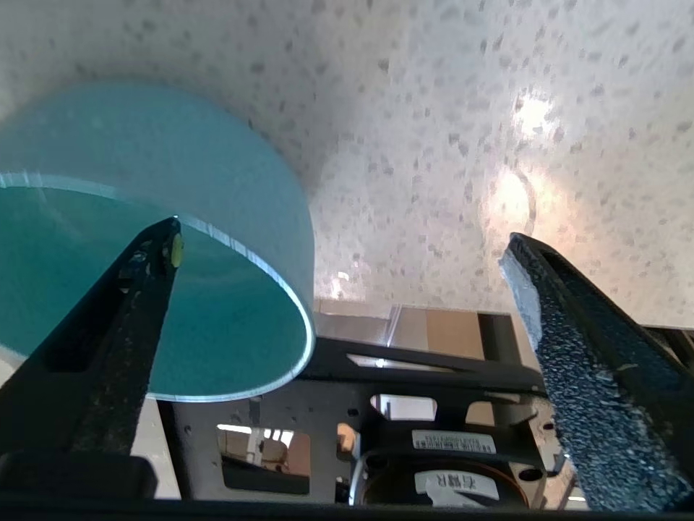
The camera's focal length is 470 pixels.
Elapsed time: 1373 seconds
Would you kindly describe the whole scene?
Two dark gripper fingers reach in from the left and right, and the left one overlaps the opening of a rounded, blue-green container. Behind them is a pale, speckled surface with bright reflections of light. Along the bottom there is a black frame with cut-out openings and some white labels with printed text.

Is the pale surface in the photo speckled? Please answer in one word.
Yes

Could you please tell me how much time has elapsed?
The elapsed time is 1373 seconds.

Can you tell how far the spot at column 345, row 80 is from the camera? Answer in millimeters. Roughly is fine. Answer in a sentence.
The spot at column 345, row 80 has a depth from the camera of 139 mm.

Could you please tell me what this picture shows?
It shows a close-up view from a gripper with two dark fingers, one of them reaching over the rim of a round, blue-green container on a speckled surface.

